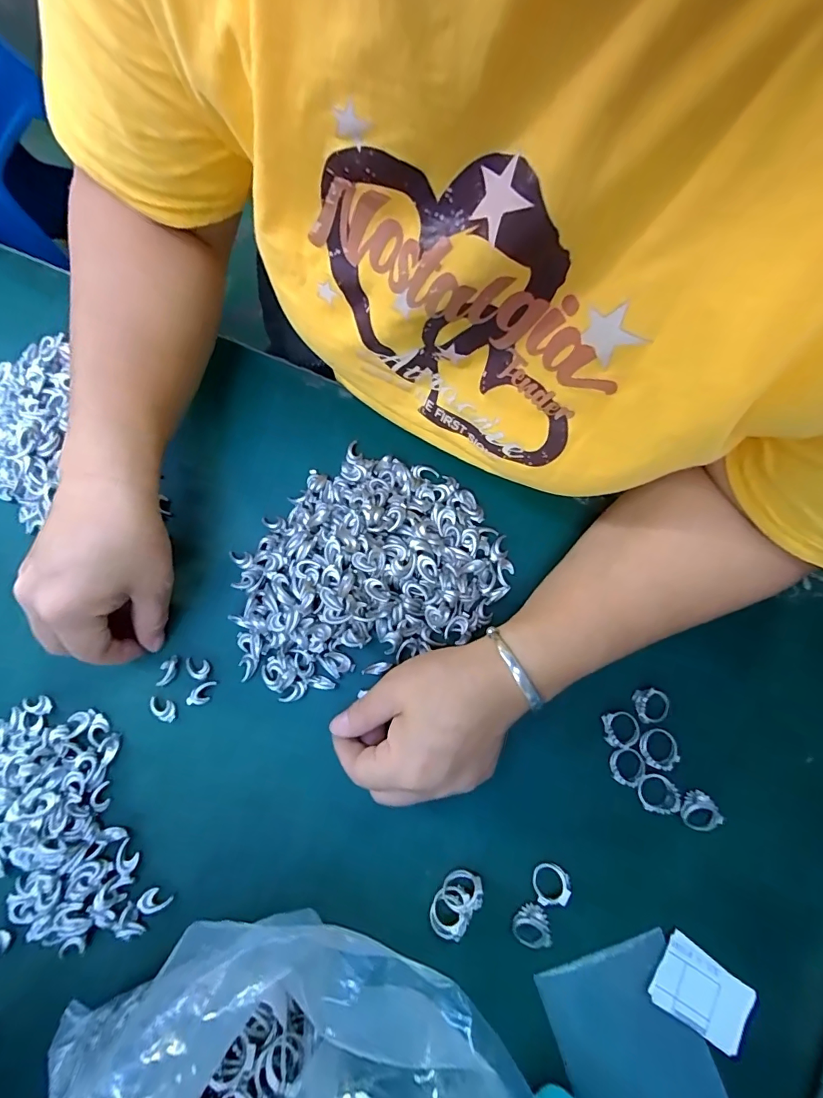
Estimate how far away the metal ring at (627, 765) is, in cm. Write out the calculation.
Edge pixels: (627, 748), (627, 787)
Real size ≈ 2.4 cm
Apparent size = 787 - 748 = 39 px
Focal length ≈ 450 px
Depth = focal length · real size / apparent size = 450 · 2.4 / 39 = 27.7 cm
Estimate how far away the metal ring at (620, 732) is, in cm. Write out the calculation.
Edge pixels: (602, 729), (640, 729)
Real size ≈ 2.4 cm
Apparent size = 640 - 602 = 38 px
Depth = focal length · real size / apparent size = 450 · 2.4 / 38 = 28.4 cm
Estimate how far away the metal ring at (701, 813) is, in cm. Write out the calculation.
Edge pixels: (680, 817), (724, 817)
Real size ≈ 2.7 cm
Apparent size = 724 - 680 = 44 px
Depth = focal length · real size / apparent size = 450 · 2.7 / 44 = 27.6 cm
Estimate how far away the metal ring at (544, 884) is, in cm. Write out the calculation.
Edge pixels: (548, 862), (548, 907)
Real size ≈ 2.7 cm
Apparent size = 907 - 862 = 45 px
Depth = focal length · real size / apparent size = 450 · 2.7 / 45 = 27.0 cm
